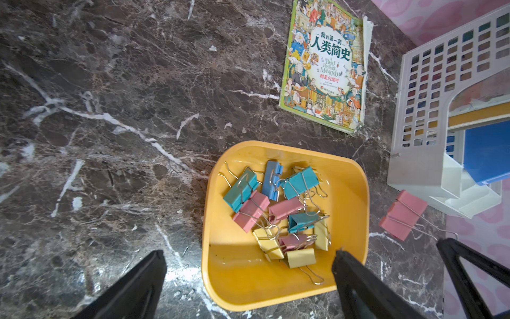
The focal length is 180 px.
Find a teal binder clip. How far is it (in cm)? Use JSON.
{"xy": [303, 180], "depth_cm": 26.6}
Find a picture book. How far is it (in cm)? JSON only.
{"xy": [328, 44], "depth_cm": 33.4}
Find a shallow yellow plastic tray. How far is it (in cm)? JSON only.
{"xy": [247, 282], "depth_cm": 21.0}
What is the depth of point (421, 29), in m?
0.470
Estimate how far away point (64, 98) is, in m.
0.181
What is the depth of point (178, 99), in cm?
22.6
